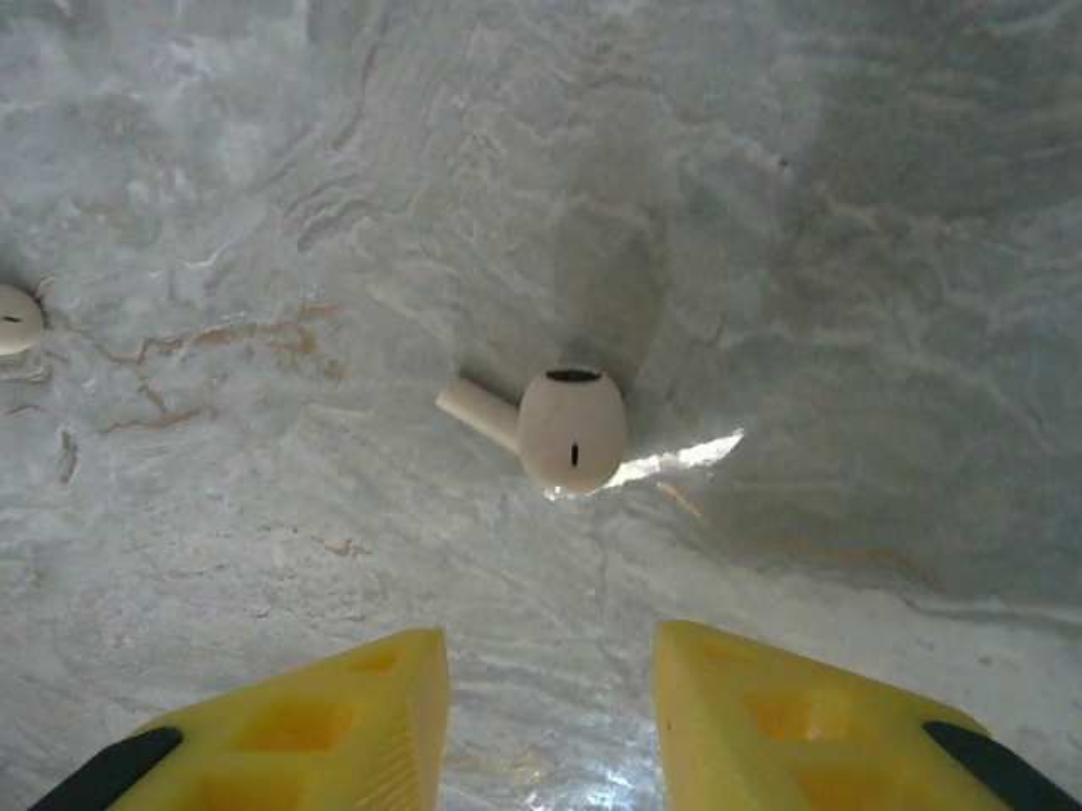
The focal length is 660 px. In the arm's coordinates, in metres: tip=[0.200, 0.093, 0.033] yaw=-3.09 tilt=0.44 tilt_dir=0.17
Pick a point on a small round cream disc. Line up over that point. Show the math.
Small round cream disc: pixel (21, 313)
Where the gripper would land: (608, 553)
Error right in the picture ≈ -0.129 m
Error up in the picture ≈ 0.030 m
Picture right, in the arm's axes = (cos(yaw), sin(yaw)) = (cos(-3.09), sin(-3.09)) = (-0.999, -0.052)
Picture up, in the arm's axes = (-sin(yaw), cos(yaw)) = (0.052, -0.999)
Move = error right × picture right + error up × picture up = -0.129 × (-0.999, -0.052) + 0.030 × (0.052, -0.999) = (0.130, -0.023) m
New position = tip + move = (0.200, 0.093) + (0.130, -0.023) = (0.330, 0.070) m
Length of the move = √(0.130² + (-0.023)²) = 0.132 m
Lined up already (within 0.02 m)? 0.132 ≥ 0.02, so no
